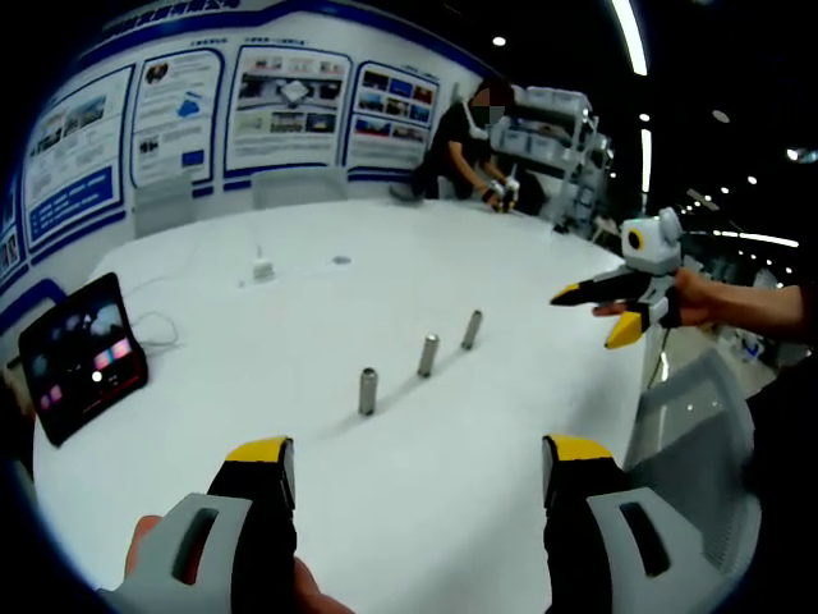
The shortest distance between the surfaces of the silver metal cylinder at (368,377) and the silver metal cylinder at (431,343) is 7.3cm.
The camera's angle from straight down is 58 degrees.
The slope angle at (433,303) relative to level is 0 degrees.
